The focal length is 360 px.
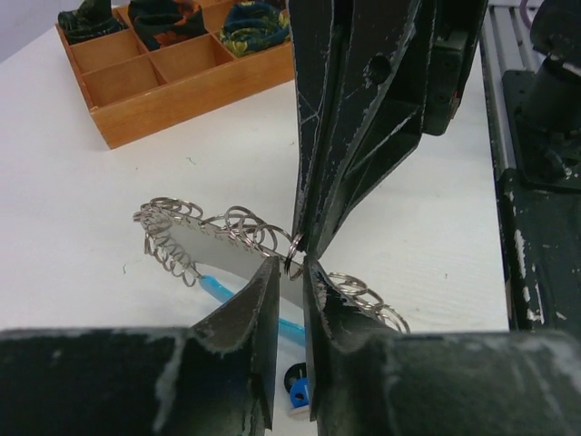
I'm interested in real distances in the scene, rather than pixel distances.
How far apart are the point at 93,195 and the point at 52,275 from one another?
0.091 metres

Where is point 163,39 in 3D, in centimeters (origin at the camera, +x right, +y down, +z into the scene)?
(-16.7, -22.4, 44.2)

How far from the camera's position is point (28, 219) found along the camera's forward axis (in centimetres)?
34.1

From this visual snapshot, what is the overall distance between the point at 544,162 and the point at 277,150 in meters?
0.263

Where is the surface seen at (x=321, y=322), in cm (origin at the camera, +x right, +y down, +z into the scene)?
(0.6, 2.4, 8.1)

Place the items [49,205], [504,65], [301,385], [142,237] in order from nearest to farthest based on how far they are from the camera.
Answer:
[301,385], [142,237], [49,205], [504,65]

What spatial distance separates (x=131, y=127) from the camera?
0.392 metres

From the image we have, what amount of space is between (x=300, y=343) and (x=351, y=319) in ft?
0.592

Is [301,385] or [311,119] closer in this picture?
[311,119]

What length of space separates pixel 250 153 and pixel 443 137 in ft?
0.688

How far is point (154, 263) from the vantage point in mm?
302

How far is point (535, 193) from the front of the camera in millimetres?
324

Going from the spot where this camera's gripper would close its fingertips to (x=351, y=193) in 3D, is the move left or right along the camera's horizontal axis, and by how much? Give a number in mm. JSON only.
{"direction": "right", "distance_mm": 27}

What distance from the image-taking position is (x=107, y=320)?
0.895 feet

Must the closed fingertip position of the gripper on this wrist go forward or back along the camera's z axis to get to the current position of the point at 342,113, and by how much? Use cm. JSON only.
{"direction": "back", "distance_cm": 2.3}

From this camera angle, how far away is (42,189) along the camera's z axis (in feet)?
1.199

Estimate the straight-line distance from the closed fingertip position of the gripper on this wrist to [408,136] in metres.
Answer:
0.082

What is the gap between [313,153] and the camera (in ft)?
0.446

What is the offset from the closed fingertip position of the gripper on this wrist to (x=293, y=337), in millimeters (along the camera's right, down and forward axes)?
(1, 66, 103)

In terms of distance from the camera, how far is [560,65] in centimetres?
31.8

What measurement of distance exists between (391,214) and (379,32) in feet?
0.747

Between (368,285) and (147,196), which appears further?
(147,196)

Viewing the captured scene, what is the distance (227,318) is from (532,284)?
0.273m

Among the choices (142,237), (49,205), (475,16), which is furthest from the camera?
(49,205)

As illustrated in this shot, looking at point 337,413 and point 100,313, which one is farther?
point 100,313

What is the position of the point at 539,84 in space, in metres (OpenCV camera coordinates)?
(0.238, -0.130, 0.343)

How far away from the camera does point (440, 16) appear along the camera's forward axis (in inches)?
4.85
